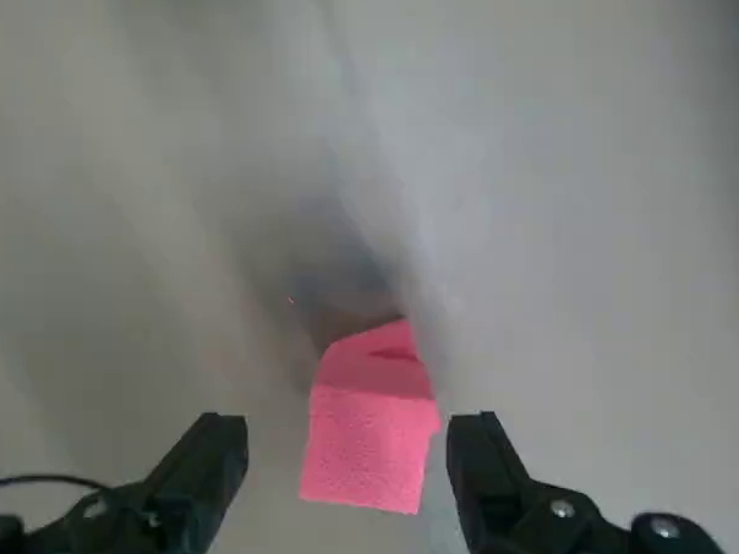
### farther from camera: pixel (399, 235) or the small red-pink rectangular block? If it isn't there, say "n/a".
Pixel (399, 235)

